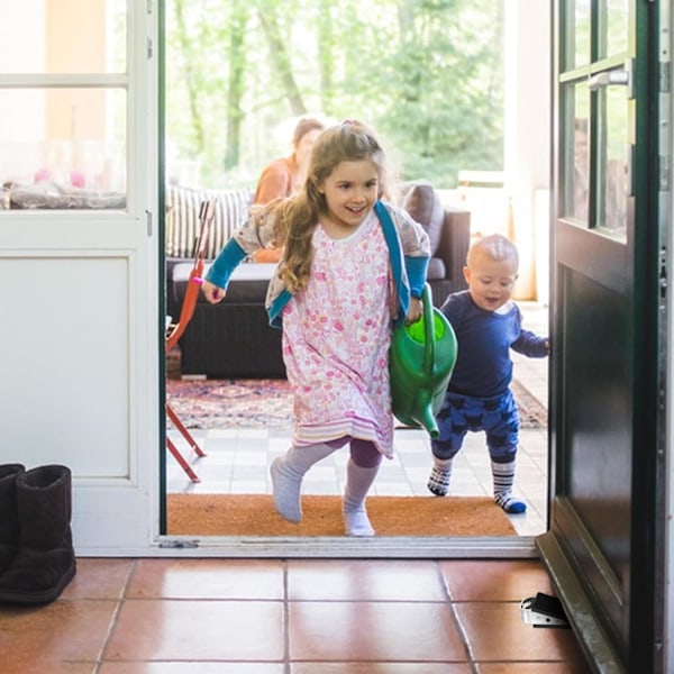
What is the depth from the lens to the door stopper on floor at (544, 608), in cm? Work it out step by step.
Edge pixels: (520, 610), (563, 610)
Real size parallel to the image plane ~ 10.1 cm
Size in the image = 563 - 520 = 43 px
Focal length ~ 1410 px
Depth = focal length * real size / size in the image = 1410 * 10.1 / 43 = 331.2 cm
